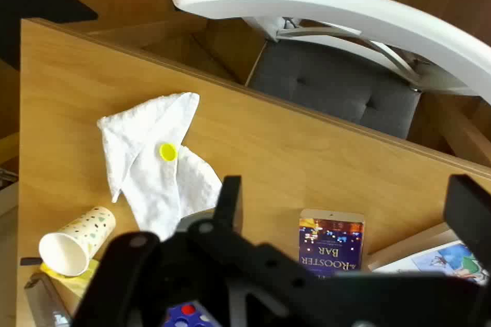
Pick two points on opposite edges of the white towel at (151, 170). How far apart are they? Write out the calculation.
Real size ~ 16.6 cm
Endpoints: (108, 182), (200, 158)
Apparent size = sqrt((200 - 108)**2 + (182 - 158)**2) = 95 px
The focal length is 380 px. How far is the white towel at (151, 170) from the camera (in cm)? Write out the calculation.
Depth = focal length * real size / apparent size = 380 * 16.6 / 95 = 66.4 cm
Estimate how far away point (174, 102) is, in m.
0.603
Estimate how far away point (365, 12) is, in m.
0.374
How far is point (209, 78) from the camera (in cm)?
60.8
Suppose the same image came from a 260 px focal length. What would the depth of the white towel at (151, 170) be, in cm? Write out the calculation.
Depth = focal length * real size / apparent size = 260 * 16.6 / 95 = 45.4 cm
